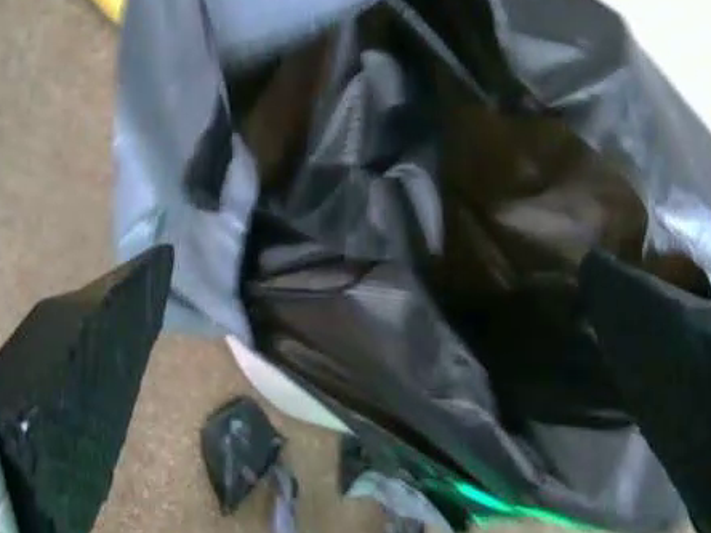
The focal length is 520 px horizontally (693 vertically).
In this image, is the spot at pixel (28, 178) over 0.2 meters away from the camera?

yes

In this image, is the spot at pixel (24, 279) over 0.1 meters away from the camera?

yes

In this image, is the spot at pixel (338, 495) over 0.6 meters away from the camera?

no

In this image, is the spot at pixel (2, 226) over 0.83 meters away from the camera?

no

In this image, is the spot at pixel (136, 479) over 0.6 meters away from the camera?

no

